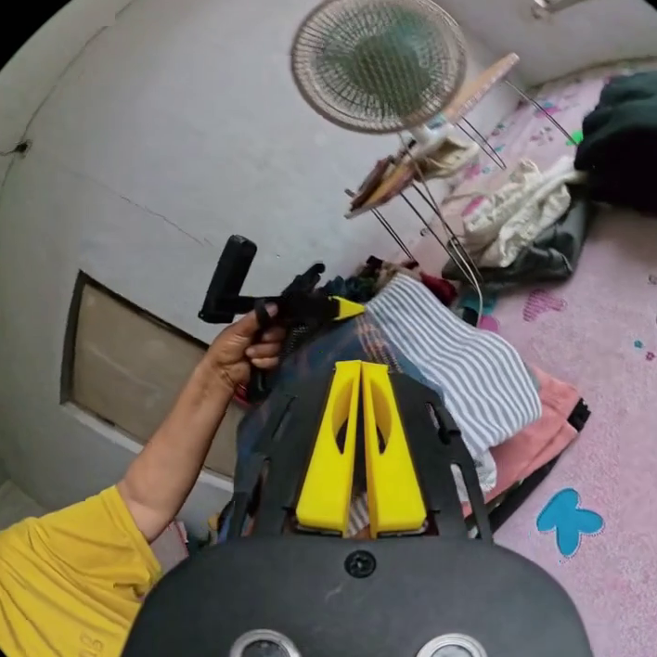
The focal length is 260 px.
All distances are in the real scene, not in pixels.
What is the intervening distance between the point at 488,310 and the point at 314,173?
0.881 m

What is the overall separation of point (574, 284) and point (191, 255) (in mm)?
1276

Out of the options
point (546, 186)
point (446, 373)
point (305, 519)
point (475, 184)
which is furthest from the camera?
point (475, 184)

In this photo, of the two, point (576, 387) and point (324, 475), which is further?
point (576, 387)

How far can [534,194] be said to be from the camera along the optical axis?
1.324 feet

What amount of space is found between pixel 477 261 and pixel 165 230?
1.171 m

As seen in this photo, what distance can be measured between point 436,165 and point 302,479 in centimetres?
50.0

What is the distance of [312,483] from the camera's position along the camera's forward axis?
0.062 metres

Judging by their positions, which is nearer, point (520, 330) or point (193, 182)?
point (520, 330)

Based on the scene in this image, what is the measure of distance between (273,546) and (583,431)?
42.3 cm

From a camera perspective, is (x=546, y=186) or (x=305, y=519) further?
(x=546, y=186)

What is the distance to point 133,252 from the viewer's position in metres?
0.980

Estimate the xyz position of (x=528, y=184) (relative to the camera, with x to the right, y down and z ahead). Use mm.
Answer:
(424, -335, 419)

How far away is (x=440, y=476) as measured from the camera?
6.1cm

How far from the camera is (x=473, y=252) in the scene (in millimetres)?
562

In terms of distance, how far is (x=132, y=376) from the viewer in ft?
3.795

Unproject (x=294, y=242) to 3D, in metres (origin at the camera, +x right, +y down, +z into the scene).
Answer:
(-0.147, -0.364, 1.081)

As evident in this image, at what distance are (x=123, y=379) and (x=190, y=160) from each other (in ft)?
3.650

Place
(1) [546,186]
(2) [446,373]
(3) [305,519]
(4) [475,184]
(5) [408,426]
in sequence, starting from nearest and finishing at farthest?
(3) [305,519], (5) [408,426], (2) [446,373], (1) [546,186], (4) [475,184]

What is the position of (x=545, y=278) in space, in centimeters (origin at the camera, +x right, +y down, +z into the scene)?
(42.7, -11.4, 40.4)

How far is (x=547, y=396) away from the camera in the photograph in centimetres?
19.0

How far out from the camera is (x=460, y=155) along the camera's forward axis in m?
0.361

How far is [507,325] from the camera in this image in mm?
460
